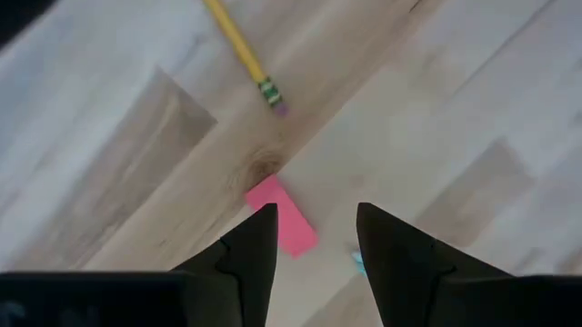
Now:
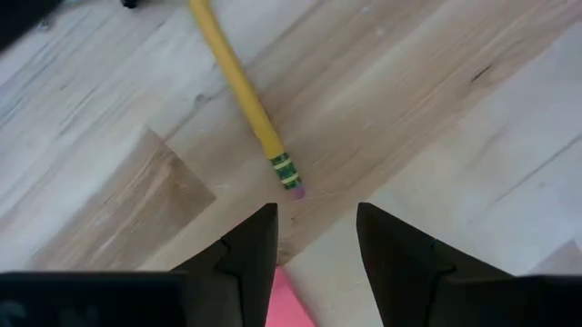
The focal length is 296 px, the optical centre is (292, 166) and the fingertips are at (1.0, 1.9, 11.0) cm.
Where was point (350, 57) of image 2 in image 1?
out of view
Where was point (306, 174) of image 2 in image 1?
[286, 93]
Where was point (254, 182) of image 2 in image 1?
[246, 104]
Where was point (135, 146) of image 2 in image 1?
[148, 83]
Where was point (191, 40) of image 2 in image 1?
out of view
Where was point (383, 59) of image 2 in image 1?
out of view
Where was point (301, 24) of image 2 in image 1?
out of view
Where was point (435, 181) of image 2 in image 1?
[389, 95]
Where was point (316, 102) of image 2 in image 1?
[288, 34]
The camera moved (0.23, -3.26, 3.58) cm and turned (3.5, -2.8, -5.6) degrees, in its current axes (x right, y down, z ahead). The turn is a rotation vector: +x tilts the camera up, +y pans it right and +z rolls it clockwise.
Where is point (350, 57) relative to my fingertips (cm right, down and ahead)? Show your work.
Same point in image 1: out of view, so can't triangulate
Depth ≈ 12.3 cm
Right of the camera = (x − centre x) × depth ÷ focal length = (350 − 292) × 12.3 ÷ 296 = 2.4 cm
Down from the camera = (y − centre y) × depth ÷ focal length = (57 − 166) × 12.3 ÷ 296 = -4.5 cm
From the fingertips = (right, down, depth) − fingertips = (2.4, -4.5, 12.3) − (1.0, 1.9, 11.0) = (1.4, -6.4, 1.3) cm
Between the fingers? no
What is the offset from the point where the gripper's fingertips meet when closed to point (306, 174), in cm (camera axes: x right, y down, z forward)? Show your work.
Same point in image 1: (286, 93)
Lens distortion: small
Without the rotation = (286, 93) rotated by (-3.5, 2.8, 5.6) degrees = (307, 112)
Parallax in y = 112 − 174 = -62 px
Pixels from centre = 112 − 166 = -54 px
Depth = (focal length × move down − pixels from centre × move ahead) ÷ parallax = (296 × (-3.26) − (-54) × 3.58) ÷ (-62) = (-964.96 − (-193.32)) ÷ (-62) = -771.64 ÷ (-62) = 12.4 cm
Right of the camera = (x − centre x) × depth ÷ focal length = (306 − 292) × 12.4 ÷ 296 = 0.6 cm
Down from the camera = (y − centre y) × depth ÷ focal length = (174 − 166) × 12.4 ÷ 296 = 0.3 cm
From the fingertips = (right, down, depth) − fingertips = (0.6, 0.3, 12.4) − (1.0, 1.9, 11.0) = (-0.4, -1.6, 1.4) cm
Between the fingers? no
